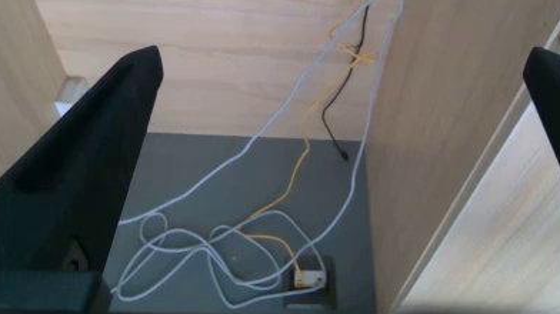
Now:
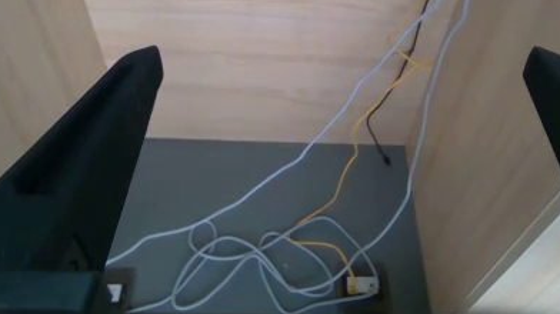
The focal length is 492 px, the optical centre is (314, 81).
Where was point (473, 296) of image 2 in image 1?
[405, 288]
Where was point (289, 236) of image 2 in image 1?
[239, 229]
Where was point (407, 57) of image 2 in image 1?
[351, 51]
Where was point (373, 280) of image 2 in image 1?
[321, 274]
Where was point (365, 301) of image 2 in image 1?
[310, 295]
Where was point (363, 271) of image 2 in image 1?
[310, 265]
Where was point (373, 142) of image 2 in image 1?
[329, 137]
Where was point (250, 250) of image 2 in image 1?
[199, 242]
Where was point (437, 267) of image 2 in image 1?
[383, 262]
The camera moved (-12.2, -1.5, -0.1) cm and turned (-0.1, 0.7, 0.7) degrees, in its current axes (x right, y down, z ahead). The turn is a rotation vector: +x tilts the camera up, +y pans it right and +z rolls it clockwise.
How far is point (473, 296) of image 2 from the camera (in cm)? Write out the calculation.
Same point in image 1: (405, 288)
Lens distortion: small
Without the rotation = (405, 288) rotated by (0.1, -0.7, -0.7) degrees = (401, 285)
Shift in x = 401 - 473 = -72 px
Pixels from centre = 401 - 314 = 87 px
Depth = (focal length * move right - pixels from centre * move ahead) / shift = (492 * (-12.2) - 87 * (-0.1)) / (-72) = (-6002.4 - (-8.7)) / (-72) = -5993.7 / (-72) = 83.2 cm
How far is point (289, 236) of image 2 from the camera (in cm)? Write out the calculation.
Same point in image 1: (239, 229)
Lens distortion: small
Without the rotation = (239, 229) rotated by (0.1, -0.7, -0.7) degrees = (235, 229)
Shift in x = 235 - 289 = -54 px
Pixels from centre = 235 - 314 = -79 px
Depth = (focal length * move right - pixels from centre * move ahead) / shift = (492 * (-12.2) - (-79) * (-0.1)) / (-54) = (-6002.4 - 7.9) / (-54) = -6010.3 / (-54) = 111.3 cm
